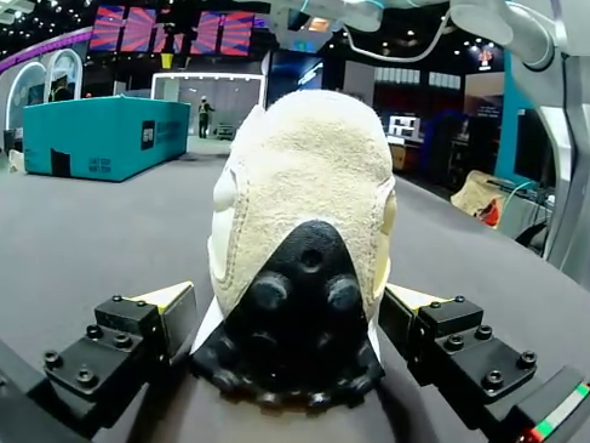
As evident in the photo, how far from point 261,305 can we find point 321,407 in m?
0.070

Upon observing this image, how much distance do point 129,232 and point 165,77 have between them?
6658mm

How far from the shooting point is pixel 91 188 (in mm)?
302

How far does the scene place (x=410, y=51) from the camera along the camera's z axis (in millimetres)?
4825

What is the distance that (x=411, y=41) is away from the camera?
4720 mm

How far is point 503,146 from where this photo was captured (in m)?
1.794

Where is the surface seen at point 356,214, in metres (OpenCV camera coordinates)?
(0.017, -0.002, 0.071)

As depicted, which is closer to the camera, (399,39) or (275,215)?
(275,215)

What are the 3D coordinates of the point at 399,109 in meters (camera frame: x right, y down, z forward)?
(2.457, -2.580, 5.263)

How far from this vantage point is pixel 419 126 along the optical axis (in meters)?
4.870

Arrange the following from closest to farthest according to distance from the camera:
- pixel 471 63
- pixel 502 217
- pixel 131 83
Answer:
1. pixel 502 217
2. pixel 471 63
3. pixel 131 83

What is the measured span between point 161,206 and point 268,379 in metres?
0.266

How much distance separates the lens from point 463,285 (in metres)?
0.185

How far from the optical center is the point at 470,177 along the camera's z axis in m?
1.870

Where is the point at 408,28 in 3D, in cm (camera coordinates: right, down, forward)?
(282.2, -468.0, 452.7)

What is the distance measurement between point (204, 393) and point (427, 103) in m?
5.940

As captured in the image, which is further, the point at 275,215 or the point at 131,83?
the point at 131,83

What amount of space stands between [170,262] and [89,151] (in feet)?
1.051

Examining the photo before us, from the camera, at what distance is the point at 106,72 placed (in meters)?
3.973

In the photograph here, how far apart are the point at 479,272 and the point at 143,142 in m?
0.545

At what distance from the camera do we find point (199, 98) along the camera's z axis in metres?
5.638

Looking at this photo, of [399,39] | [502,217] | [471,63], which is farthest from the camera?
[399,39]

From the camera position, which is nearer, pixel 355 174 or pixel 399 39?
pixel 355 174
